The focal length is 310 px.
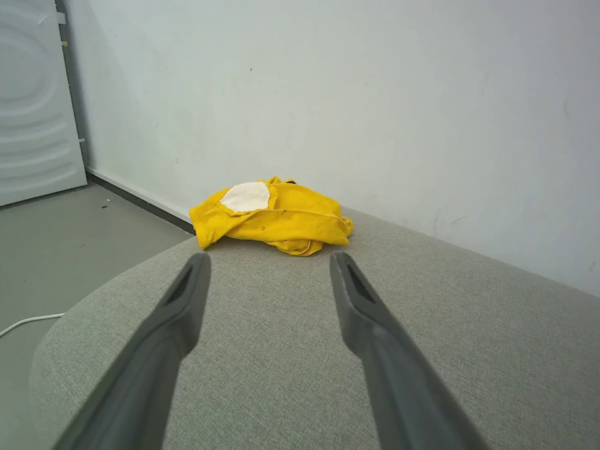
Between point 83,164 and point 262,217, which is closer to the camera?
point 262,217

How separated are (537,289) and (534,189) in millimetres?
218

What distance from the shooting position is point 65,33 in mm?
1071

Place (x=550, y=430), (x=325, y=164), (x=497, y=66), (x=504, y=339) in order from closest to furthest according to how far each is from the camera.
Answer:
(x=550, y=430) → (x=504, y=339) → (x=497, y=66) → (x=325, y=164)

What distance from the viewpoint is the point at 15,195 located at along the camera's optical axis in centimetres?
108.2

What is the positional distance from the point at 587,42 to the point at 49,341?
2.578ft

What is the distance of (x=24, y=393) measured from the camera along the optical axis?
21.38 inches

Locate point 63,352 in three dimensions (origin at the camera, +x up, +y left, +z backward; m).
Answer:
(-0.124, 0.230, -0.282)

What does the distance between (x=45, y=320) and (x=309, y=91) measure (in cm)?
82.9

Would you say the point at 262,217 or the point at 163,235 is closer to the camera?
the point at 262,217

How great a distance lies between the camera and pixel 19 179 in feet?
3.52

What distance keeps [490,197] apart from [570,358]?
346 mm

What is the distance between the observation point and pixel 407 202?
665 millimetres

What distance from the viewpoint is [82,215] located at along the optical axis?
3.731ft

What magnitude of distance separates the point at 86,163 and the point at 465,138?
61.20 inches

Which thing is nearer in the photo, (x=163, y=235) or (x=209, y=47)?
(x=209, y=47)

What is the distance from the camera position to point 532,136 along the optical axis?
510mm

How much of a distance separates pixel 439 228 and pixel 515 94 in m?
0.27

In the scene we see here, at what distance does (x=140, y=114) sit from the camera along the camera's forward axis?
3.378ft

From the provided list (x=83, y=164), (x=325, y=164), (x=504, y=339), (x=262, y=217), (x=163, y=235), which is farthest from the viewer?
(x=83, y=164)

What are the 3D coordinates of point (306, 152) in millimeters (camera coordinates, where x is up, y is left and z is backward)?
(175, -15, -747)

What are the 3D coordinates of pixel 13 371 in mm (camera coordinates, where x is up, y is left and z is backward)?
(-300, 582, -575)

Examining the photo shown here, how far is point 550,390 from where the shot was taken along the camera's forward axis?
26.1 cm
